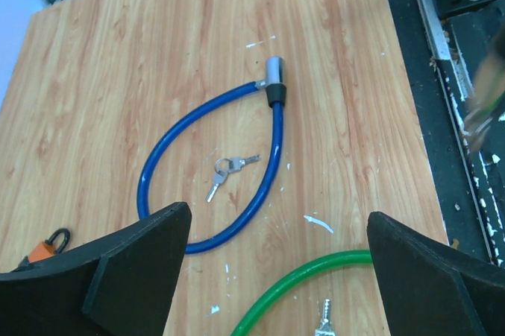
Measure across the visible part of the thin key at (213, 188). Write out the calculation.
Real span ≈ 4.1 cm
Opposite edges: (207, 202), (223, 170)
Apparent span = sqrt((223 - 207)^2 + (202 - 170)^2) = 36 px
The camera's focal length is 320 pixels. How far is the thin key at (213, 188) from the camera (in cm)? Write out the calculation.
Depth = focal length * real span / apparent span = 320 * 4.1 / 36 = 36.4 cm
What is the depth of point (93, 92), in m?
0.523
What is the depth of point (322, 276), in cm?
29.8
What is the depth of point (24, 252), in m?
0.449
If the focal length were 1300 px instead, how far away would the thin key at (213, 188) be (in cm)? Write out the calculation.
Depth = focal length * real span / apparent span = 1300 * 4.1 / 36 = 148.1 cm
